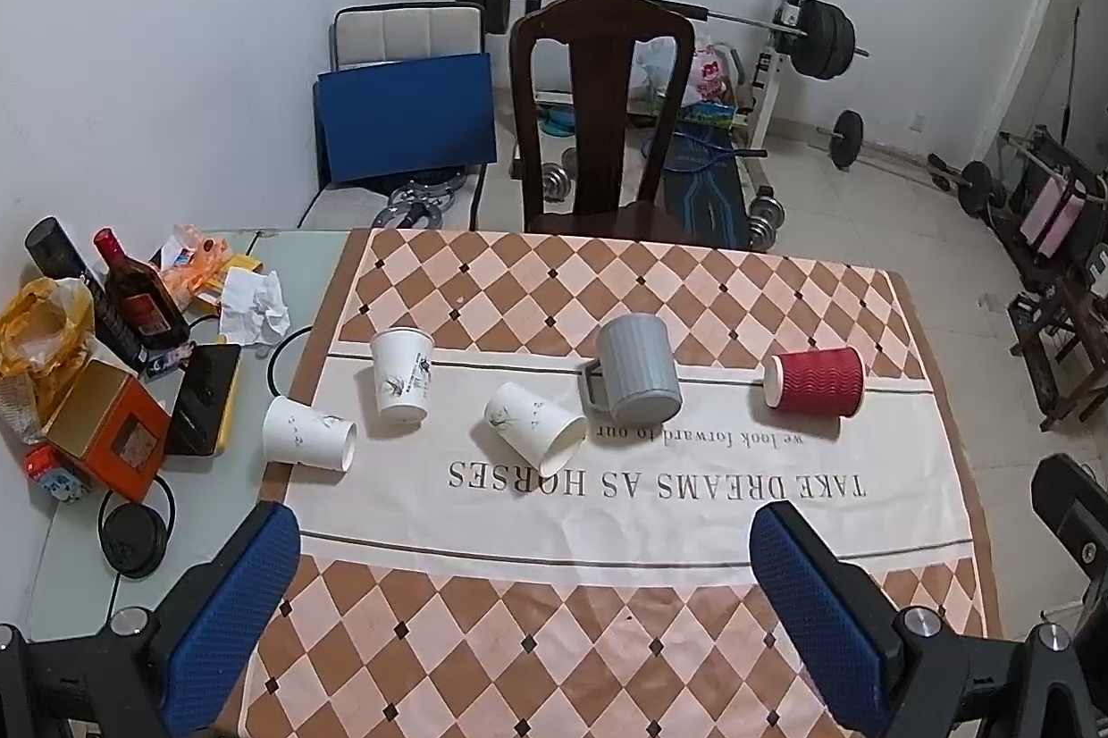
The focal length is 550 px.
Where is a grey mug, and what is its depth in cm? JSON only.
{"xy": [633, 385], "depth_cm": 56.2}
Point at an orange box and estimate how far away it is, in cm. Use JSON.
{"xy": [107, 425], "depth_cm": 46.7}
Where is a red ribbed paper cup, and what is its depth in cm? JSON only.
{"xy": [802, 381], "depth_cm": 58.2}
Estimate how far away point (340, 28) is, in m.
1.244
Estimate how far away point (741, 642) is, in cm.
46.2
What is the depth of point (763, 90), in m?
1.990
